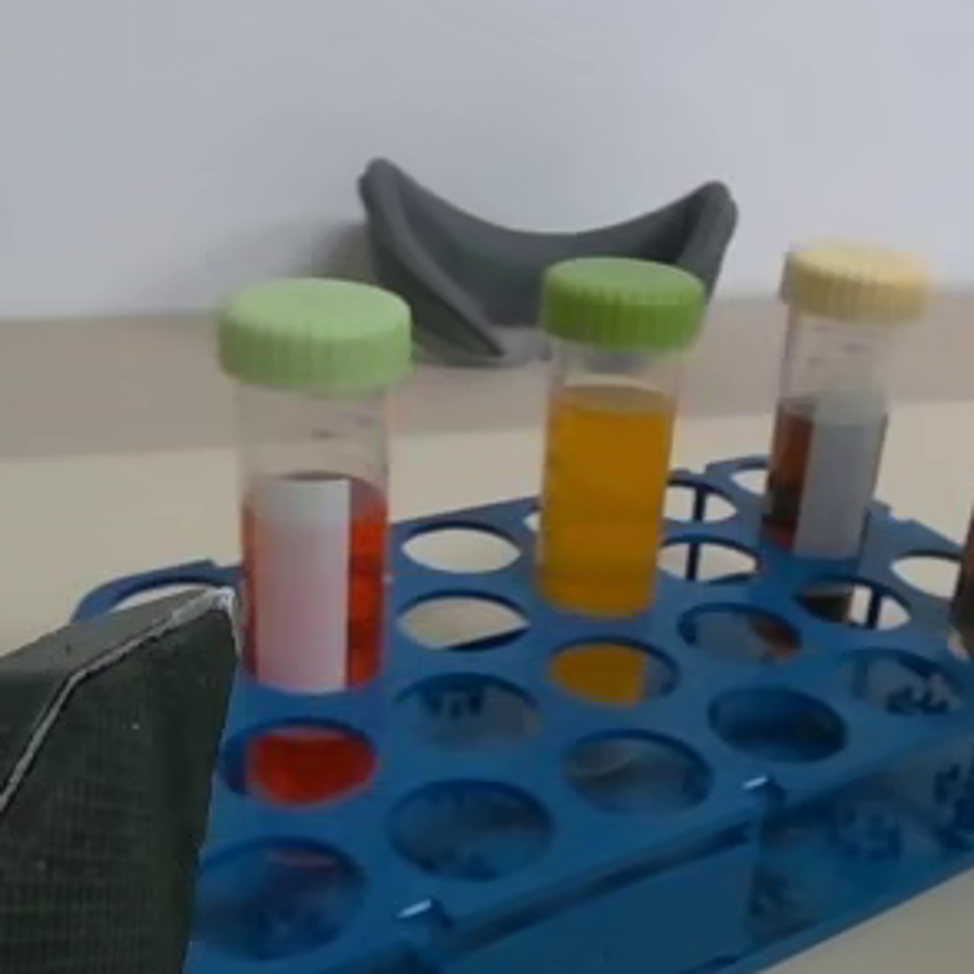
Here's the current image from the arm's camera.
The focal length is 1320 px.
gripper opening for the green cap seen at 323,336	33 millimetres
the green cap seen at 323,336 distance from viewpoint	222 millimetres
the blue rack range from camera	209 millimetres
